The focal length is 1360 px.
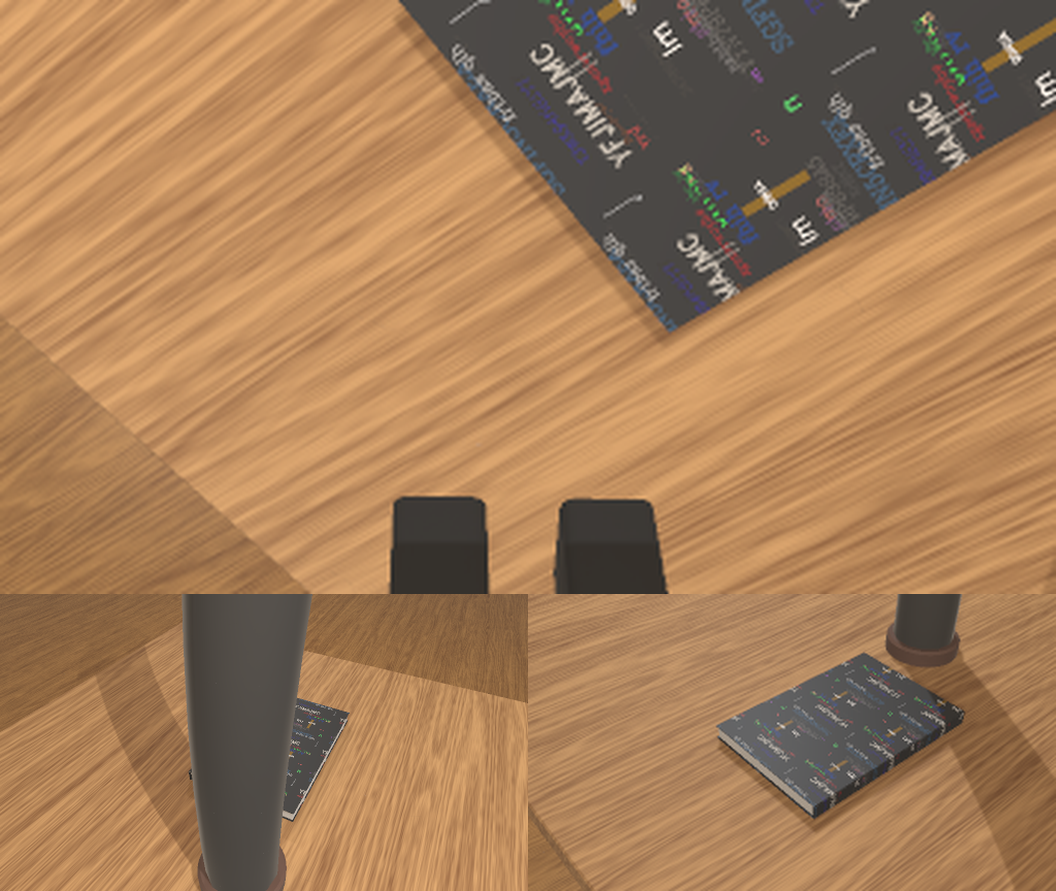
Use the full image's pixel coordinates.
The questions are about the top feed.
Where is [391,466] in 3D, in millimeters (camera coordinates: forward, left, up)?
(501, 51, -63)

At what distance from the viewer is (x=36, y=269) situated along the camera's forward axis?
45.2 centimetres

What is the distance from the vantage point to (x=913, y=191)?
42.6cm

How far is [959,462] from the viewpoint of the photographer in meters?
0.505

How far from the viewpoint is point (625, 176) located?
42.0 cm

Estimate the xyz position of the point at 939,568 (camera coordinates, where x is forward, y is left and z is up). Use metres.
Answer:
(0.534, -0.158, -0.105)

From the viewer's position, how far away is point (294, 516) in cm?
51.4

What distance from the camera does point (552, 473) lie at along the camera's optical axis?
505 mm

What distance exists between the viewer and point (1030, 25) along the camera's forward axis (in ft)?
1.305

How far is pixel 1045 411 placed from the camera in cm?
49.4
